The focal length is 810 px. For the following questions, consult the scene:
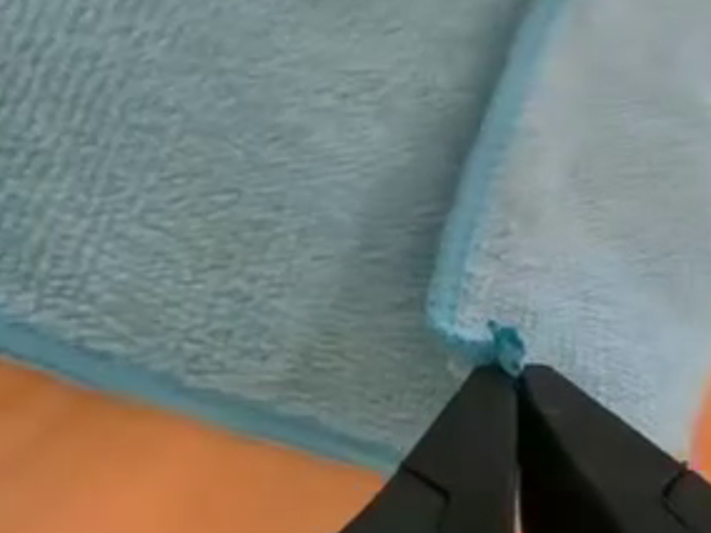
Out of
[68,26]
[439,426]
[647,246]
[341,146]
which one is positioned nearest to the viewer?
[439,426]

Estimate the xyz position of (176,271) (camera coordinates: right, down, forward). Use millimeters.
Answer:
(-25, 1, 119)

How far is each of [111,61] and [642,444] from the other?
0.271 feet

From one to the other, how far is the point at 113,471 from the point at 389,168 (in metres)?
0.06

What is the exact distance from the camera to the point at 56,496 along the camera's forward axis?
0.379 feet

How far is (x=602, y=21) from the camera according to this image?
149 mm

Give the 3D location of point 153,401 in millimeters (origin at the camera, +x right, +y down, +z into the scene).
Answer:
(-29, 20, 120)

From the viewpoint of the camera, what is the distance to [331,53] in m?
0.13

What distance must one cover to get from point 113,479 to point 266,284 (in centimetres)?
3.6

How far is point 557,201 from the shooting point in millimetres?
149

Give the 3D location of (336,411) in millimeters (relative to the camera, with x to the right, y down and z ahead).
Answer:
(-3, 24, 135)

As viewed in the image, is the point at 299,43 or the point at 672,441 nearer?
the point at 299,43

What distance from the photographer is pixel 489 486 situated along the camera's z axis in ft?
0.23

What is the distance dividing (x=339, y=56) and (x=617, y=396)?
8.6 centimetres

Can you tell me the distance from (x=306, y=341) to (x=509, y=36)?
0.212 ft

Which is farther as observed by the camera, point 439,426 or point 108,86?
point 108,86

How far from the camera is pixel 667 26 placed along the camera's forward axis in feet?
0.52

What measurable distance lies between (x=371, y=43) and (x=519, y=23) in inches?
1.21

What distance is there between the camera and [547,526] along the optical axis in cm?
8.0

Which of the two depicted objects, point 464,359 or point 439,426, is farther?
point 464,359

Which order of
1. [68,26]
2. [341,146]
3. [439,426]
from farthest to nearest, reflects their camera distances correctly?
[341,146] > [68,26] > [439,426]

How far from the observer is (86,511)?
118 mm

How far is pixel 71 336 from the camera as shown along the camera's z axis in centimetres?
11.3
